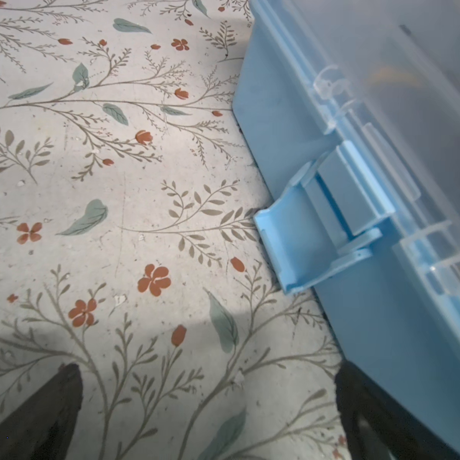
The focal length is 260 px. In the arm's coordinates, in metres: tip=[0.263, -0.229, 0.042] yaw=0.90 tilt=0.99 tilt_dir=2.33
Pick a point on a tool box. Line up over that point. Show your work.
Tool box: at (274, 115)
Going straight down, the gripper lands at: (193, 380)
Offset right in the image ~ 0.041 m
Offset up in the image ~ 0.132 m
Image right, in the arm's axes = (cos(yaw), sin(yaw)) = (cos(0.90), sin(0.90)) = (0.622, 0.783)
Image up, in the arm's axes = (-sin(yaw), cos(yaw)) = (-0.783, 0.622)
Move = offset right * image right + offset up * image up = 0.041 * (0.622, 0.783) + 0.132 * (-0.783, 0.622) = (-0.078, 0.114) m
New position = tip + move = (0.263, -0.229) + (-0.078, 0.114) = (0.185, -0.115) m
Length of the move = sqrt((-0.078)**2 + 0.114**2) = 0.138 m
Lined up already (within 0.02 m)? 0.138 >= 0.02, so no
